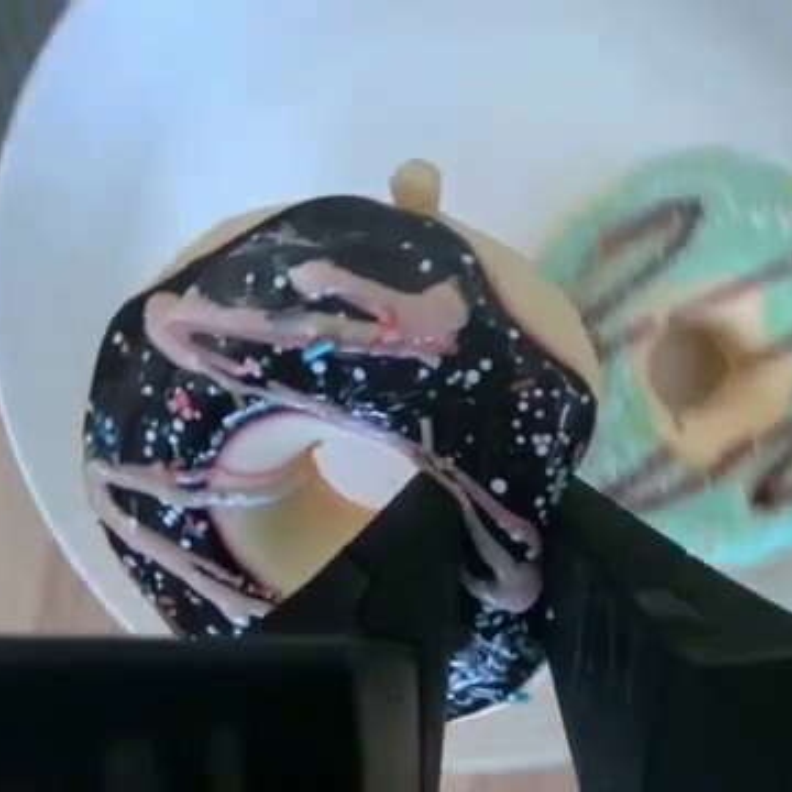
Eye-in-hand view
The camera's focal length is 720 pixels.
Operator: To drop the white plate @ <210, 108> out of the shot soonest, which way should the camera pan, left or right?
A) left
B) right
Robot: B
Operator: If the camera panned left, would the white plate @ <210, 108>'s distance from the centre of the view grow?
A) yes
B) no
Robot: B
